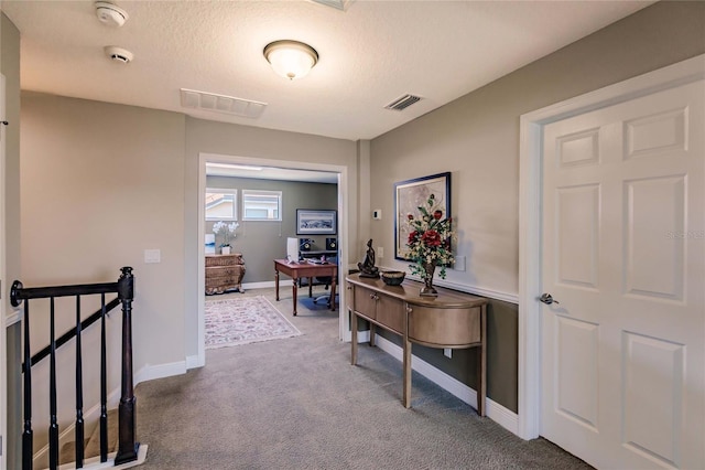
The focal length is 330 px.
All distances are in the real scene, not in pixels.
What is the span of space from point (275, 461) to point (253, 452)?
0.18 meters

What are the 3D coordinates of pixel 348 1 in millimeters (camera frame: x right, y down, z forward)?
(-19, -1119, 1586)

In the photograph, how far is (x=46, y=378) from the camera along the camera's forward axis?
2.64m

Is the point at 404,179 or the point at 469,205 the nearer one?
the point at 469,205

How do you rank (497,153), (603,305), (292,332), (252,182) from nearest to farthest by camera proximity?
(603,305) < (497,153) < (292,332) < (252,182)

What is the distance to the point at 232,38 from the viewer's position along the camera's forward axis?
1872 millimetres

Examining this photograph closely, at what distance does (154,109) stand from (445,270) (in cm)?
299

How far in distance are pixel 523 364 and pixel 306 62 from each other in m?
2.38

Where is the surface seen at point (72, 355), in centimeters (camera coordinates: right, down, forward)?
(-237, 102, 279)

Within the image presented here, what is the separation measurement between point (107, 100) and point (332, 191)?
19.1 ft

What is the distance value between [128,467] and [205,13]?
8.28ft

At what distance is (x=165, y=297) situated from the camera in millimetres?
3113

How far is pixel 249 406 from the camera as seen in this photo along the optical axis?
102 inches

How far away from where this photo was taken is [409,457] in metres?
2.00

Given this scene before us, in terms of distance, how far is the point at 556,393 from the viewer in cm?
210

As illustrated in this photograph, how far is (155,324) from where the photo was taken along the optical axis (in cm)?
308

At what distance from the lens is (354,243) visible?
4.07 meters

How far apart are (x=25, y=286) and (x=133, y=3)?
8.00ft

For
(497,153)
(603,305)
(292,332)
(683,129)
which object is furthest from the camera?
(292,332)

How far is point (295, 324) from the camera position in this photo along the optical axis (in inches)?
186

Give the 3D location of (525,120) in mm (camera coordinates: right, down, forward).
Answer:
(1139, -748, 2166)

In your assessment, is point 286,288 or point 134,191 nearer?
point 134,191
